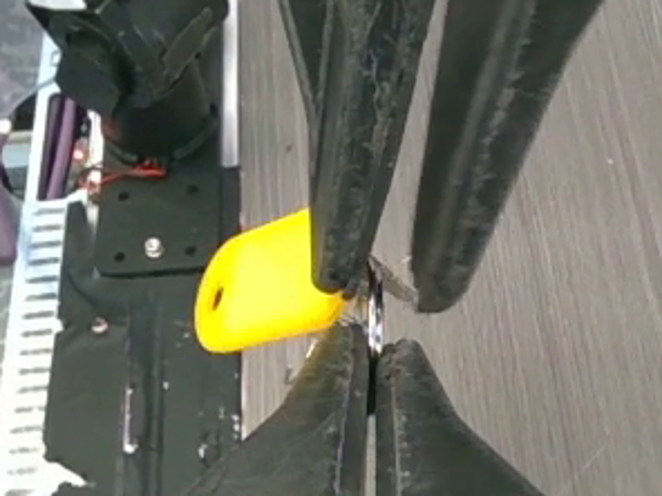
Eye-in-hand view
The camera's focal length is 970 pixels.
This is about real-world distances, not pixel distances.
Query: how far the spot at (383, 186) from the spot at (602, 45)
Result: 50.9 cm
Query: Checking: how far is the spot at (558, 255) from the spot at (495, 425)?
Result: 10.5 cm
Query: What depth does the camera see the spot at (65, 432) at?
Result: 50.9 cm
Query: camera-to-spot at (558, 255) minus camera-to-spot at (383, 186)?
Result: 40.1 cm
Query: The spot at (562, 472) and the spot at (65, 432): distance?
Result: 25.4 cm
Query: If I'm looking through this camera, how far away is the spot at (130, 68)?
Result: 48.0 cm
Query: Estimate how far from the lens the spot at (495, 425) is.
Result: 48.9 cm
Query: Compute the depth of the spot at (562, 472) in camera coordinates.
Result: 47.4 cm
